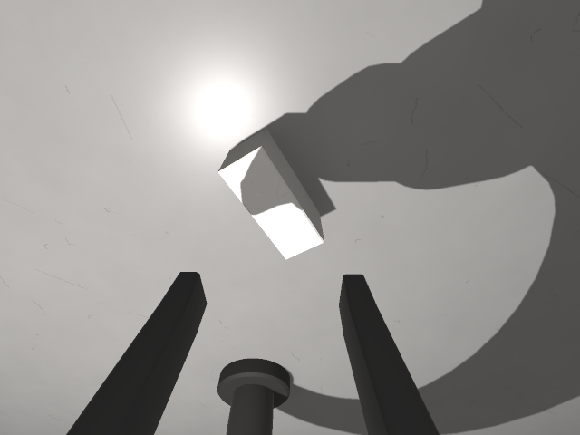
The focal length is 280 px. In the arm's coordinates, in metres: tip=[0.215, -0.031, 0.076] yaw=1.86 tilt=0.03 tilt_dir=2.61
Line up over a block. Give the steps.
Block: at (273, 194)
Spot straight below the gripper: (277, 211)
Error right in the image ≈ -0.002 m
Error up in the image ≈ 0.013 m
Image right, in the arm's axes = (cos(yaw), sin(yaw)) = (cos(1.86), sin(1.86)) = (-0.285, 0.958)
Image up, in the arm's axes = (-sin(yaw), cos(yaw)) = (-0.958, -0.285)
Move = error right * image right + error up * image up = -0.002 * (-0.285, 0.958) + 0.013 * (-0.958, -0.285) = (-0.012, -0.006) m
Target = tip + move = (0.215, -0.031) + (-0.012, -0.006) = (0.203, -0.037) m
Distance to move = sqrt((-0.012)^2 + (-0.006)^2) = 0.013 m
Already lined up (within 0.02 m)? 0.013 < 0.02, so yes
